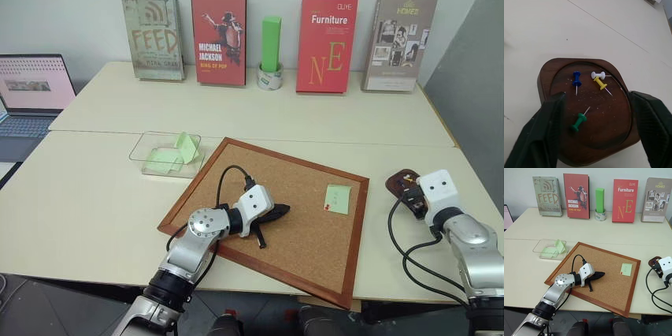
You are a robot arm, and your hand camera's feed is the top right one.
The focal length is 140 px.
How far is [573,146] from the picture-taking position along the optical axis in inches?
4.18

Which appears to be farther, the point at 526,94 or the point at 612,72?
the point at 612,72

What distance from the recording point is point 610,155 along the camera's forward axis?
118 mm

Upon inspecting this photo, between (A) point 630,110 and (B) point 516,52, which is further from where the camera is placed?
(A) point 630,110

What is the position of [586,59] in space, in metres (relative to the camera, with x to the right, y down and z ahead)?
(-0.001, -0.028, 0.165)

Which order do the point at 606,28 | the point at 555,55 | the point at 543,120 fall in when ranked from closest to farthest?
the point at 543,120 < the point at 555,55 < the point at 606,28

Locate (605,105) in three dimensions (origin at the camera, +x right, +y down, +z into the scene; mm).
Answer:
(18, 22, 148)

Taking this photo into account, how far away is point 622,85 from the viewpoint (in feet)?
0.577

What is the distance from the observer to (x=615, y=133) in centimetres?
13.4

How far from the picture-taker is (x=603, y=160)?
0.121 m

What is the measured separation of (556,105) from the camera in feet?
0.252

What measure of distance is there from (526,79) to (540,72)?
0.014 metres

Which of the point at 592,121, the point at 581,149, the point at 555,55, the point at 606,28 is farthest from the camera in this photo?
the point at 606,28

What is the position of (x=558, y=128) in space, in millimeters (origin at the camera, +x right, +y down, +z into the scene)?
(-16, 25, 78)

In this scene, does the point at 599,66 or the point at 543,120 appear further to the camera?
the point at 599,66

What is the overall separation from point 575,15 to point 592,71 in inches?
4.43

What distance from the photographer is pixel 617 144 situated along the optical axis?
0.126 metres

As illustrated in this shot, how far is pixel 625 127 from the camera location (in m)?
0.143

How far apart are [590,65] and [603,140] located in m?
0.084

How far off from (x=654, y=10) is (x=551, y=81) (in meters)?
0.480

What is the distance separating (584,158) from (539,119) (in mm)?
59

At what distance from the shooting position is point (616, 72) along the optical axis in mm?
184

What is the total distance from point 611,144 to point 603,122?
0.021 meters
